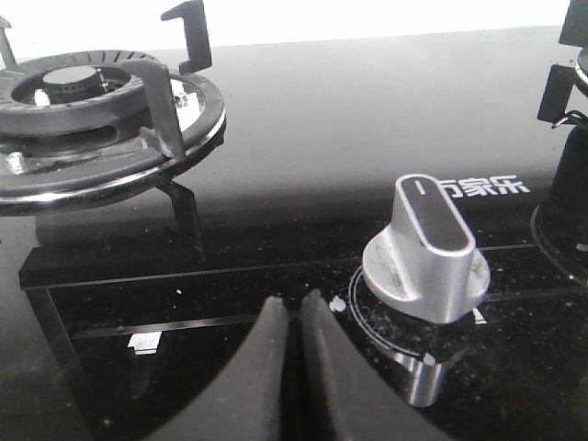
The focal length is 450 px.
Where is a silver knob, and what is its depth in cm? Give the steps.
Location: (425, 268)
Opposite edges: (405, 312), (455, 206)
Span in pixels = sqrt((455 - 405)**2 + (312 - 206)**2) = 117 px
Physical span ~ 3.9 cm
Depth = focal length * physical span / span in pixels = 450 * 3.9 / 117 = 15.0 cm
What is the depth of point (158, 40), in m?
0.542
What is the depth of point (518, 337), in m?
0.159
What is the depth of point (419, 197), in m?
0.157
